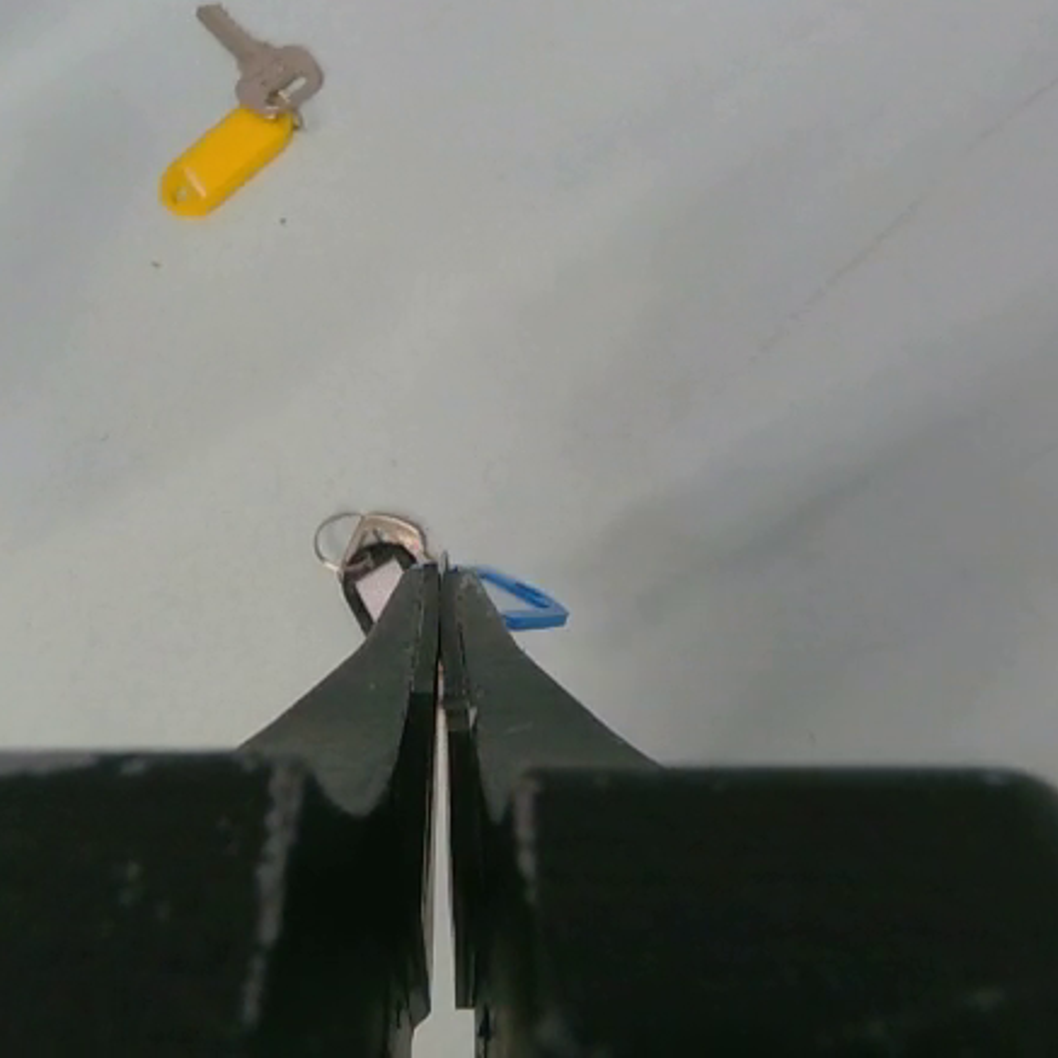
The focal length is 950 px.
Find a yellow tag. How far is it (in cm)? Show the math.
Pixel: (248, 139)
Edges: (168, 207), (270, 119)
Size in pixels = sqrt((270 - 168)**2 + (207 - 119)**2) = 135 px
Real size ~ 4.2 cm
Depth = focal length * real size / size in pixels = 950 * 4.2 / 135 = 29.6 cm
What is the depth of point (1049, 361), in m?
0.232
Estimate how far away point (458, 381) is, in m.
0.266
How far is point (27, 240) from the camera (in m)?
0.306
